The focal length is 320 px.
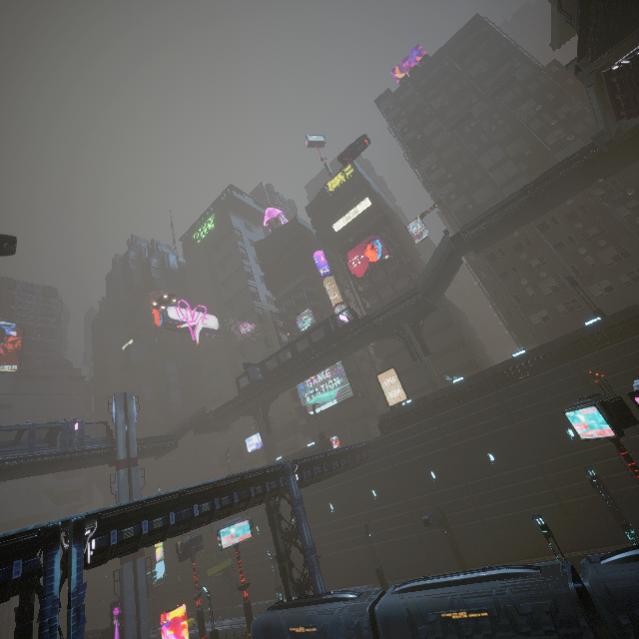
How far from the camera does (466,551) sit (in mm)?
27125

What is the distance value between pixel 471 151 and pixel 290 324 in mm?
38541

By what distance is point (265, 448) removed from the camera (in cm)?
4588

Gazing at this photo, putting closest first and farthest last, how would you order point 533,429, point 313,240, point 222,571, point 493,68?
point 533,429 < point 222,571 < point 493,68 < point 313,240

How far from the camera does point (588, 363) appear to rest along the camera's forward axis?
2452 cm

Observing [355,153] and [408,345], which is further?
[355,153]

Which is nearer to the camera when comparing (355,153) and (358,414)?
(355,153)

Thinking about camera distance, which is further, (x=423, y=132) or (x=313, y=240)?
(x=313, y=240)

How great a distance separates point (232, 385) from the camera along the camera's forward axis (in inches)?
2783

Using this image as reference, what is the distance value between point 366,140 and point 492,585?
4215 centimetres

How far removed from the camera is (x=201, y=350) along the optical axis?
79812 mm

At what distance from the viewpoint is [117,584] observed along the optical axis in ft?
185

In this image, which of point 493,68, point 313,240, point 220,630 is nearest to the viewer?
point 220,630

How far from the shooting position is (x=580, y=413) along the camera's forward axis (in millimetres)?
15164

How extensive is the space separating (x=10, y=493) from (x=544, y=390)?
109 m

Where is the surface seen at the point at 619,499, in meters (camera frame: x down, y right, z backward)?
(12.56, 20.91, -22.27)

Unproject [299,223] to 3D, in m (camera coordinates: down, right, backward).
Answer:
(-18.49, -3.93, -61.31)

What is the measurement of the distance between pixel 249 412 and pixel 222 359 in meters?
27.5

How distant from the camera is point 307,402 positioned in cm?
5216

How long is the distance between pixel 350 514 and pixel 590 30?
145 feet

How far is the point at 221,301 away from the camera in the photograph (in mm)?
78625

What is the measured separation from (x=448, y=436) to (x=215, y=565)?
37.3 m

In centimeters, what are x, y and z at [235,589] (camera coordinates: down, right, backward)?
(3421, -1069, -4047)
